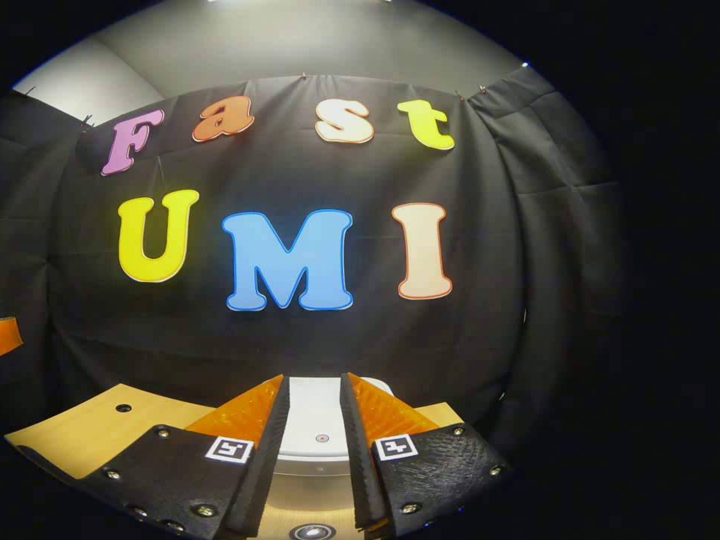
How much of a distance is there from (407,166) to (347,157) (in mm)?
186

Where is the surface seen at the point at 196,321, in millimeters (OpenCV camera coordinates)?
(-435, 159, 525)

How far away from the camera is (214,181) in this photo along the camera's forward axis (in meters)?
0.539

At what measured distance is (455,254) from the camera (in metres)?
0.685

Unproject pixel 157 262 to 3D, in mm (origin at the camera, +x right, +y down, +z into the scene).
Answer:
(-547, -27, 485)

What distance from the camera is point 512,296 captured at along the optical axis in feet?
2.319

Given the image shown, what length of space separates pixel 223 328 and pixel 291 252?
0.984 feet

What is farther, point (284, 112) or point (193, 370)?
point (284, 112)

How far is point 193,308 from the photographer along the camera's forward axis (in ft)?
1.719

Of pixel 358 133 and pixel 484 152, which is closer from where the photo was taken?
pixel 358 133

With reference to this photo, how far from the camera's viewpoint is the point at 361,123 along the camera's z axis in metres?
0.645

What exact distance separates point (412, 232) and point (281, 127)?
53.9 centimetres

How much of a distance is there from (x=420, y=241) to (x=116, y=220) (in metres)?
0.945

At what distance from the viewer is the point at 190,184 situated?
0.518 metres

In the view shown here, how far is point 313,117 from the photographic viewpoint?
61.1 centimetres

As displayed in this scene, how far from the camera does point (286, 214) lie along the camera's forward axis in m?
0.590

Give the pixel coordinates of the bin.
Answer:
(315, 420)
